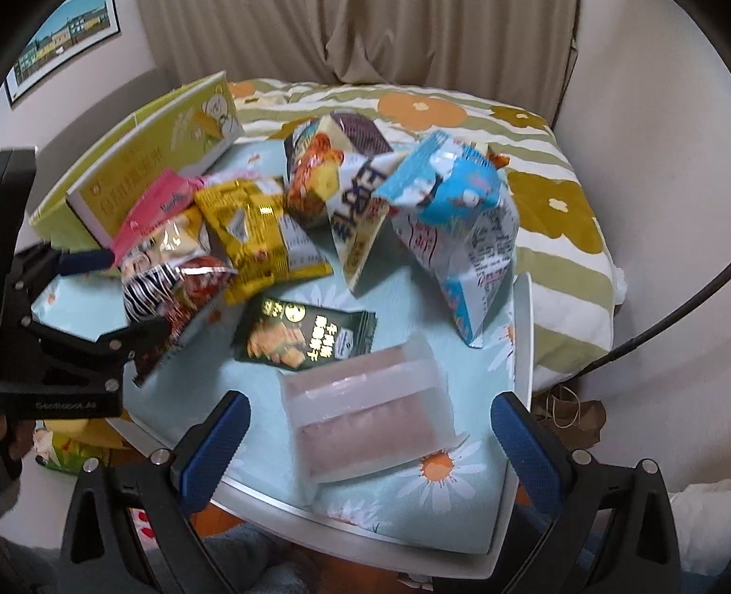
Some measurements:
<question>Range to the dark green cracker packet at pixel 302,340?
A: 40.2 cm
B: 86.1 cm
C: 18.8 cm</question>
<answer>C</answer>
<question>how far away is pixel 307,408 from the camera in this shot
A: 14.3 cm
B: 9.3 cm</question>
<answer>A</answer>
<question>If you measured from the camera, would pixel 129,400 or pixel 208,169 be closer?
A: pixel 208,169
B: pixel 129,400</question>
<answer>B</answer>
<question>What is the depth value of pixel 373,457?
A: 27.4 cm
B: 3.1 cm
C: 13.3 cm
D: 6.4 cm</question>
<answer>C</answer>
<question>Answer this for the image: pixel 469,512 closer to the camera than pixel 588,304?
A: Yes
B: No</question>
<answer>A</answer>
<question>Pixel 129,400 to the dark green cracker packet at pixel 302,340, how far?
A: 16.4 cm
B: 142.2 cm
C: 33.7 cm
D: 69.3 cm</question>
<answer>A</answer>
